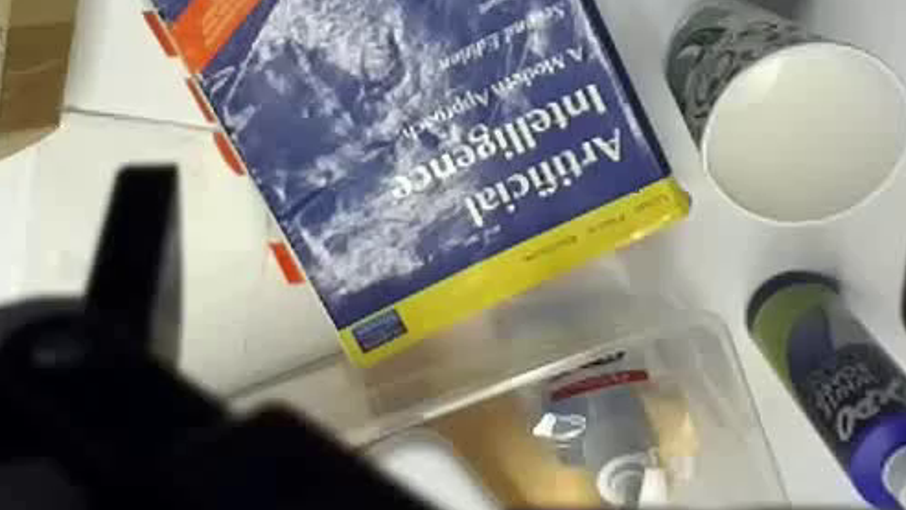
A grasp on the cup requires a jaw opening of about 108 mm.
